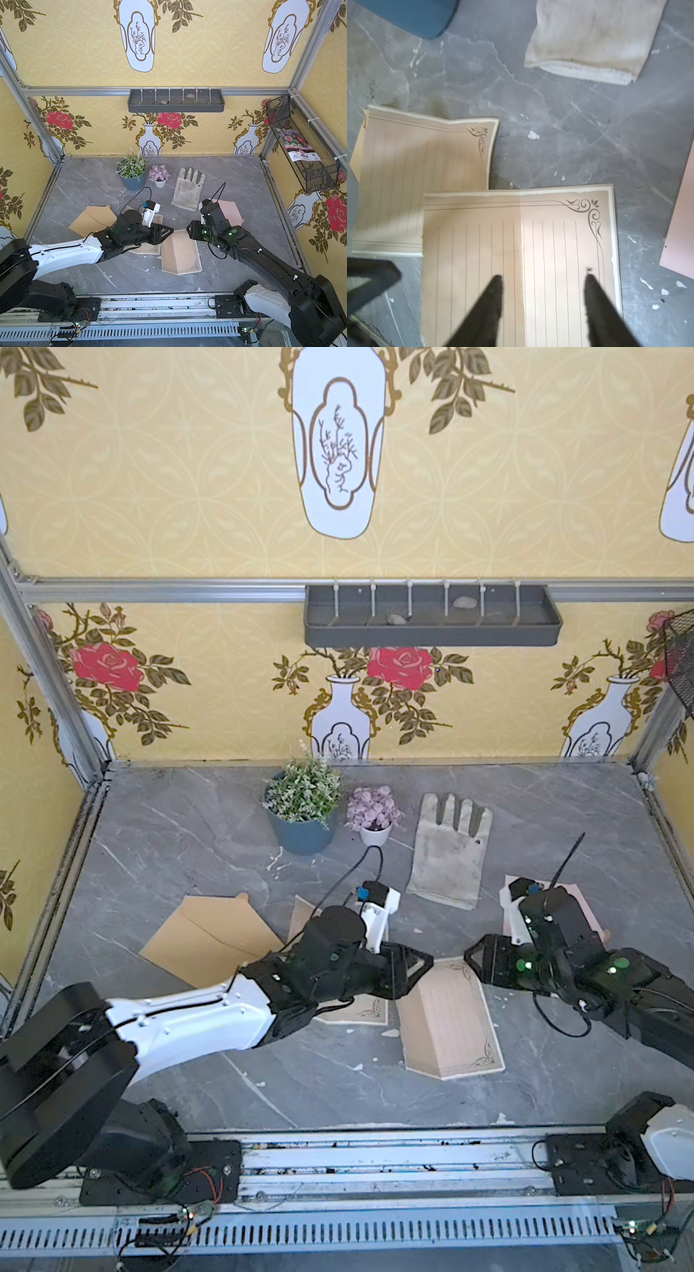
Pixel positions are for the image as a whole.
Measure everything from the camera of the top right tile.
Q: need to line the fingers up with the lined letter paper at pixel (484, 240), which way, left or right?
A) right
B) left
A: B) left
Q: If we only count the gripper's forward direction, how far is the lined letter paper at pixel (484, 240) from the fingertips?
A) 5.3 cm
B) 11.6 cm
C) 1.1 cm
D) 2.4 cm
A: B) 11.6 cm
